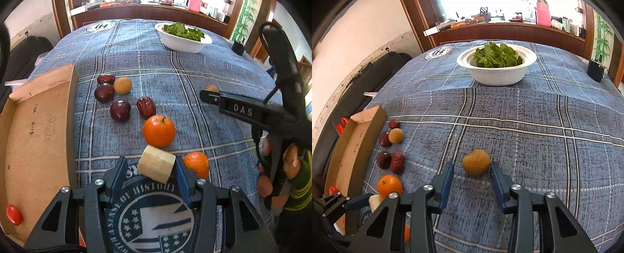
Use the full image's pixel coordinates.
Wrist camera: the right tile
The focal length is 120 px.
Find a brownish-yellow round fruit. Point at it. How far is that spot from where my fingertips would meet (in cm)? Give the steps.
Where the fingertips would meet: at (472, 166), depth ≈ 12.9 cm
Brownish-yellow round fruit: at (477, 162), depth ≈ 11.4 cm
Ahead = object depth − fingertip depth = 11.4 − 12.9 = -1.5 cm
Right of the fingertips ≈ 0.5 cm
Down from the fingertips ≈ -0.9 cm
Straight-line distance = √(ahead² + right² + down²) = √((-1.5)² + 0.5² + (-0.9)²) = 1.8 cm
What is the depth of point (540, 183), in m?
0.10
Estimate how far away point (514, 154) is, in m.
0.13
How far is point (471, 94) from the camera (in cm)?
19.2
